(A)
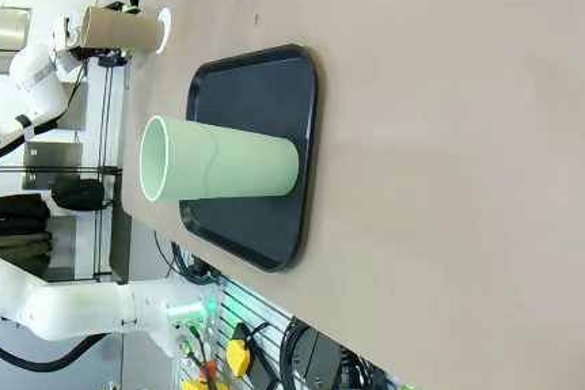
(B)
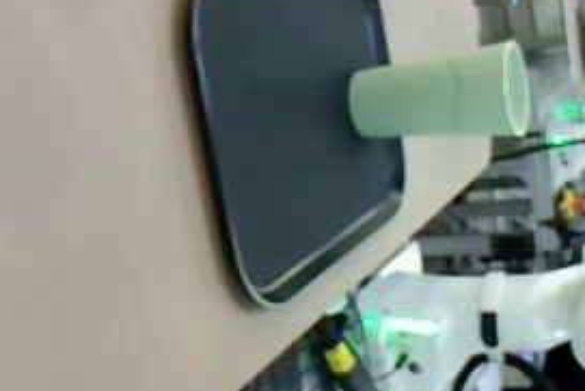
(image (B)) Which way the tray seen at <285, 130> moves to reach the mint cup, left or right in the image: right.
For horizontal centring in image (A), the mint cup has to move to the right.
